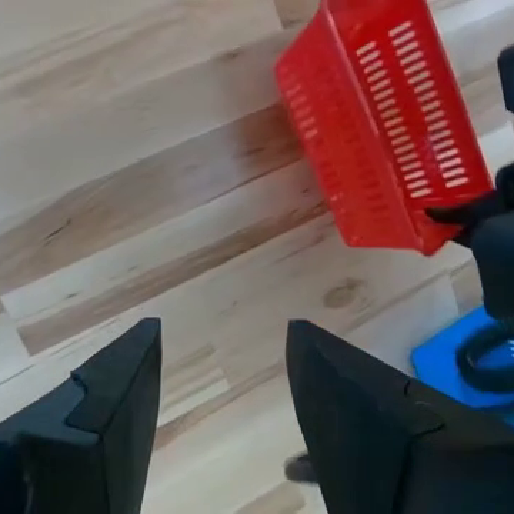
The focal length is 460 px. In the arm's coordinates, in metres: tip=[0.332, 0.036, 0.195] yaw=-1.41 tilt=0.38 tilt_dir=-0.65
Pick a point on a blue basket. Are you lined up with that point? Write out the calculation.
Blue basket: pixel (439, 371)
Going straight down, the gripper lands at: (117, 263)
Error right in the picture ≈ 0.242 m
Error up in the picture ≈ -0.089 m
Picture right, in the arm's axes = (cos(yaw), sin(yaw)) = (cos(-1.41), sin(-1.41)) = (0.160, -0.987)
Picture up, in the arm's axes = (-sin(yaw), cos(yaw)) = (0.987, 0.160)
Move = error right × picture right + error up × picture up = 0.242 × (0.160, -0.987) + (-0.089) × (0.987, 0.160) = (-0.049, -0.253) m
Goal = tip + move = (0.332, 0.036) + (-0.049, -0.253) = (0.283, -0.217) m
Distance to move = √((-0.049)² + (-0.253)²) = 0.258 m
Lined up (within 0.02 m)? 0.258 ≥ 0.02, so no
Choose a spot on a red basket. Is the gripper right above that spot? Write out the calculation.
Red basket: pixel (391, 94)
Going straight down, the gripper lands at: (117, 263)
Error right in the picture ≈ 0.170 m
Error up in the picture ≈ 0.109 m
Picture right, in the arm's axes = (cos(yaw), sin(yaw)) = (cos(-1.41), sin(-1.41)) = (0.160, -0.987)
Picture up, in the arm's axes = (-sin(yaw), cos(yaw)) = (0.987, 0.160)
Move = error right × picture right + error up × picture up = 0.170 × (0.160, -0.987) + 0.109 × (0.987, 0.160) = (0.135, -0.150) m
Goal = tip + move = (0.332, 0.036) + (0.135, -0.150) = (0.467, -0.114) m
Distance to move = √(0.135² + (-0.150)²) = 0.202 m
Lined up (within 0.02 m)? 0.202 ≥ 0.02, so no
